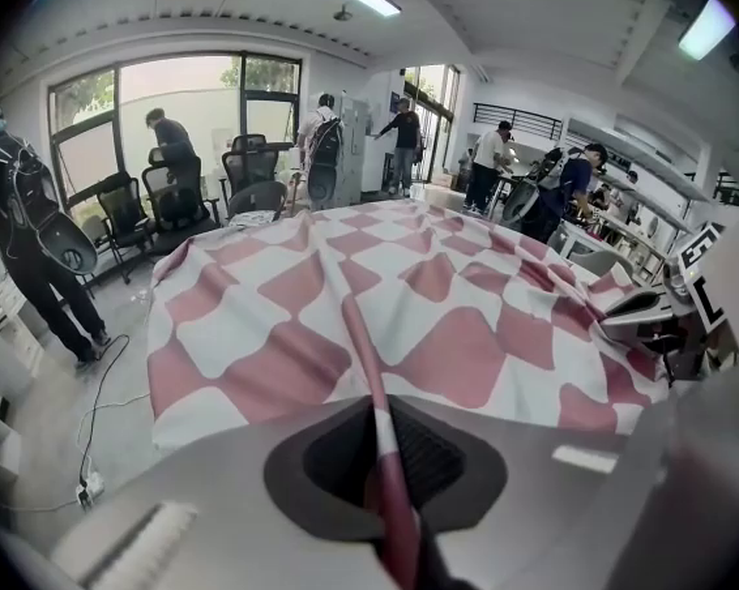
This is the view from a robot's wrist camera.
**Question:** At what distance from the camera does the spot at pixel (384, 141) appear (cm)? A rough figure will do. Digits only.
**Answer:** 319

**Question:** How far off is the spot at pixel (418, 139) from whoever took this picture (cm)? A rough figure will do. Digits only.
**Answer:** 307

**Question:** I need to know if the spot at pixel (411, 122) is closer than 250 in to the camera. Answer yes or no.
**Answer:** Yes.

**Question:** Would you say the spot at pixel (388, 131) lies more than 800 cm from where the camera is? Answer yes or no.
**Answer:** No.

